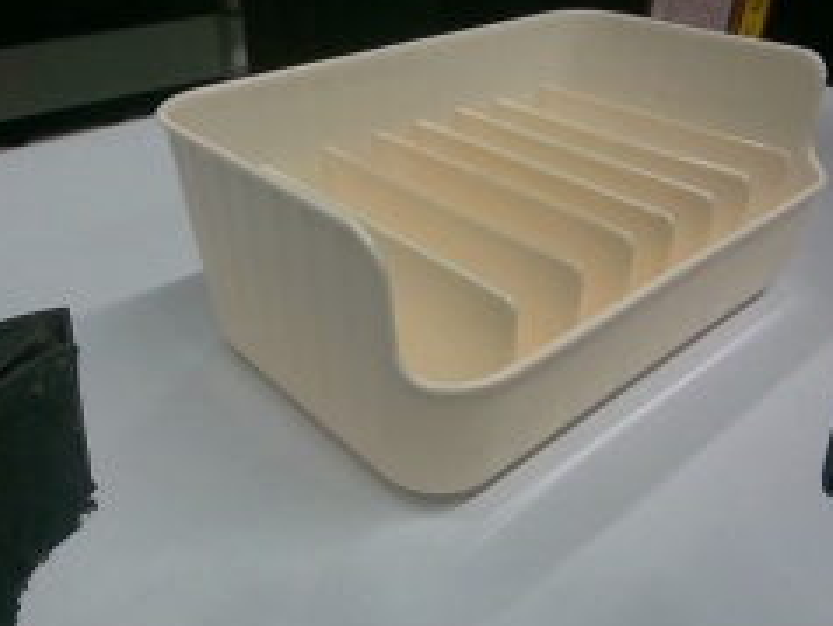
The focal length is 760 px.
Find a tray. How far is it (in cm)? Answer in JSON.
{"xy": [495, 201], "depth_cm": 26.9}
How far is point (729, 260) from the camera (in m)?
0.26
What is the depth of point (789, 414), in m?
0.26
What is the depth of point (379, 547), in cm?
21.4
